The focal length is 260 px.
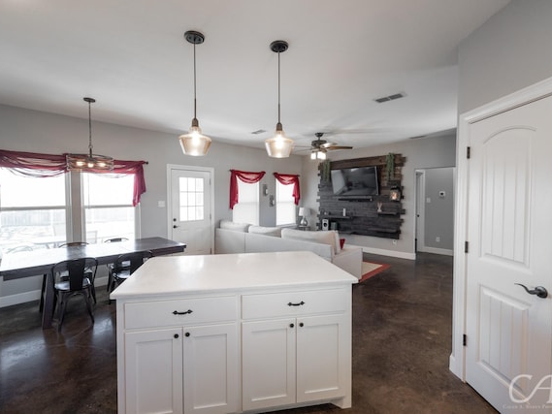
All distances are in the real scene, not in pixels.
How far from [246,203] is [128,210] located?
2728 millimetres

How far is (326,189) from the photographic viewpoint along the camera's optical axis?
23.8 feet

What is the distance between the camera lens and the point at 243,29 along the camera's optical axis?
1.95 meters

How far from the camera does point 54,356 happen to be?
2.28 m

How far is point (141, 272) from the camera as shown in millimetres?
1785

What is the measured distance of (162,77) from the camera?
2.66m

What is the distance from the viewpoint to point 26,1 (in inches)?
62.8

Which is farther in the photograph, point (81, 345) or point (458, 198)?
point (81, 345)

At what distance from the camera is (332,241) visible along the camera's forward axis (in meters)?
3.91

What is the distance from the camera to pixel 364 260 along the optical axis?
5.91 metres

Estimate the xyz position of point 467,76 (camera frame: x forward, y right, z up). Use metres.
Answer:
(2.05, 1.44, 0.99)

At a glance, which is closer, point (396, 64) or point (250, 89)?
point (396, 64)

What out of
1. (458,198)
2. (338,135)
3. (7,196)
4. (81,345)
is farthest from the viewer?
(338,135)

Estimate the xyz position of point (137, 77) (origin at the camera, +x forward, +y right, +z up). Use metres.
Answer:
(2.65, -1.43, 1.34)

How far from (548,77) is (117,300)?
8.61 feet

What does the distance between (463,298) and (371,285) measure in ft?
7.27

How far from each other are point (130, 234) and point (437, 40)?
483 cm

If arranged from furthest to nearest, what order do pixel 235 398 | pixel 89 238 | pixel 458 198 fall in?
pixel 89 238 > pixel 458 198 > pixel 235 398

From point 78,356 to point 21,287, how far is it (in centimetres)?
207

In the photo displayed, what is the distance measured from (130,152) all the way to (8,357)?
10.4 ft

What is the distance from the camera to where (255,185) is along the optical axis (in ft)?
21.8

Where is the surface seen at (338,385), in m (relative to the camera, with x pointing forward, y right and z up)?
(1.74, 0.40, -1.17)

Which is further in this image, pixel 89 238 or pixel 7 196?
pixel 89 238
